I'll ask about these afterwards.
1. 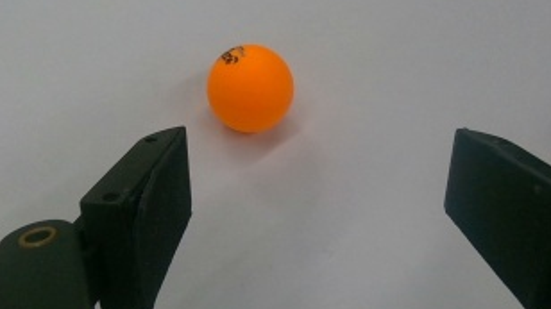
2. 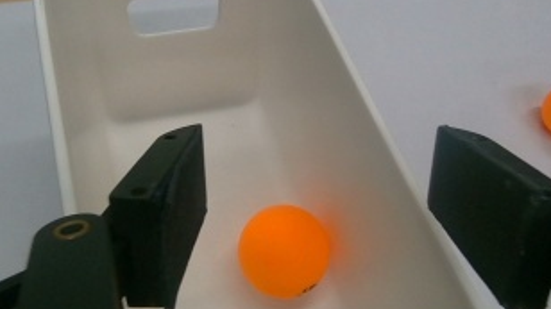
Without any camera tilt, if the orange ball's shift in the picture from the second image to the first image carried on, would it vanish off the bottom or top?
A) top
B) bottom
A) top

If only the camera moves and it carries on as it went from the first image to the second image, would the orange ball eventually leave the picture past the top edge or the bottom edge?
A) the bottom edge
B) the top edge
A) the bottom edge

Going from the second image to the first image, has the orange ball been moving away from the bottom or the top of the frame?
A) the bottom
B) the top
A) the bottom

